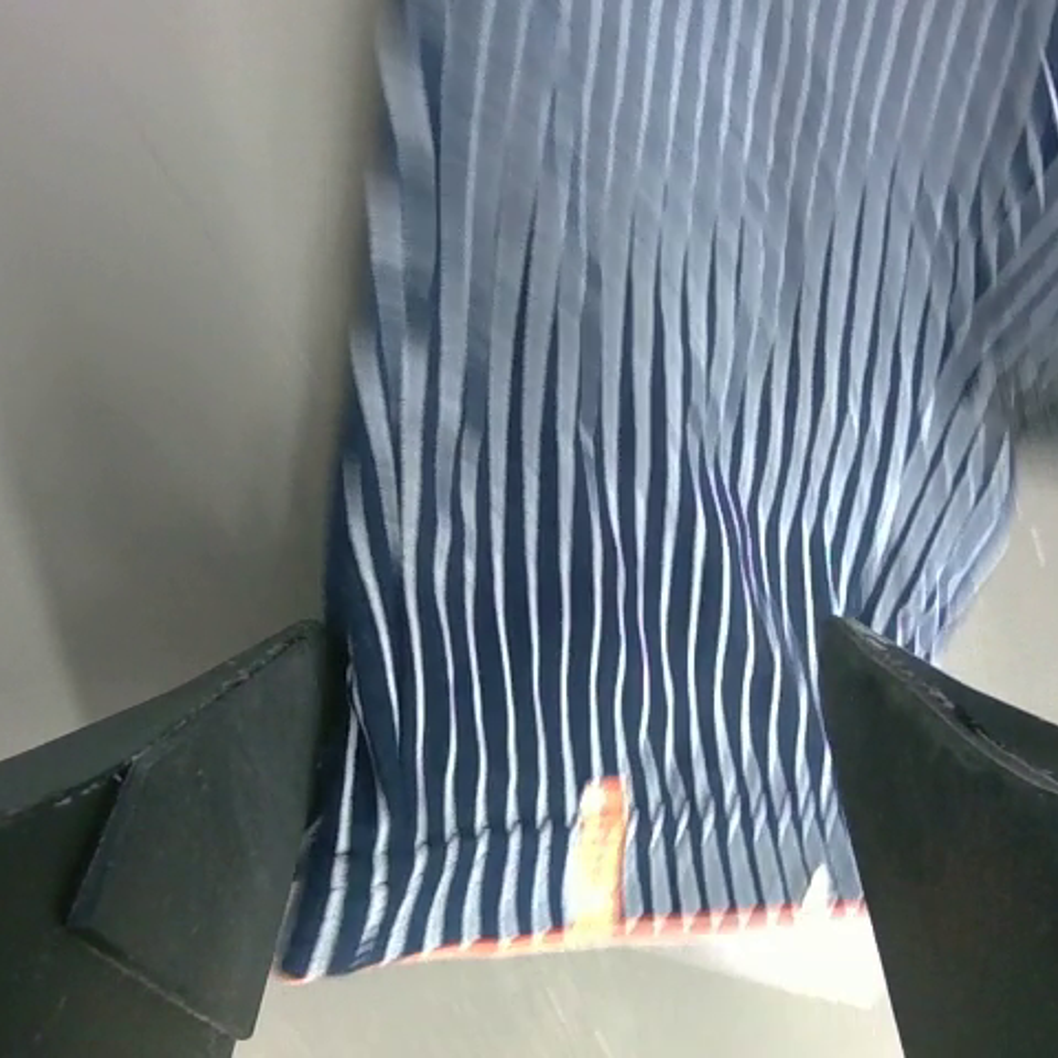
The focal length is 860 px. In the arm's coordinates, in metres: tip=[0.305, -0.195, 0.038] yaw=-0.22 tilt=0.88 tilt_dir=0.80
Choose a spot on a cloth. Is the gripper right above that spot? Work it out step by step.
Cloth: pixel (724, 265)
Spot straight below the gripper: (507, 611)
Offset right in the picture ≈ 0.051 m
Offset up in the picture ≈ 0.069 m
Picture right, in the arm's axes = (cos(yaw), sin(yaw)) = (cos(-0.22), sin(-0.22)) = (0.976, -0.218)
Picture up, in the arm's axes = (-sin(yaw), cos(yaw)) = (0.218, 0.976)
Move = offset right * picture right + offset up * picture up = 0.051 * (0.976, -0.218) + 0.069 * (0.218, 0.976) = (0.065, 0.056) m
Target = tip + move = (0.305, -0.195) + (0.065, 0.056) = (0.370, -0.139) m
Distance to move = sqrt(0.065^2 + 0.056^2) = 0.086 m
Lined up (within 0.02 m)? 0.086 >= 0.02, so no
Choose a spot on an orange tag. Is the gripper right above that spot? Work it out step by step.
Orange tag: pixel (596, 854)
Spot straight below the gripper: (507, 611)
Offset right in the picture ≈ 0.021 m
Offset up in the picture ≈ -0.059 m
Picture right, in the arm's axes = (cos(yaw), sin(yaw)) = (cos(-0.22), sin(-0.22)) = (0.976, -0.218)
Picture up, in the arm's axes = (-sin(yaw), cos(yaw)) = (0.218, 0.976)
Move = offset right * picture right + offset up * picture up = 0.021 * (0.976, -0.218) + (-0.059) * (0.218, 0.976) = (0.008, -0.062) m
Target = tip + move = (0.305, -0.195) + (0.008, -0.062) = (0.313, -0.257) m
Distance to move = sqrt(0.008^2 + (-0.062)^2) = 0.063 m
Lined up (within 0.02 m)? 0.063 >= 0.02, so no
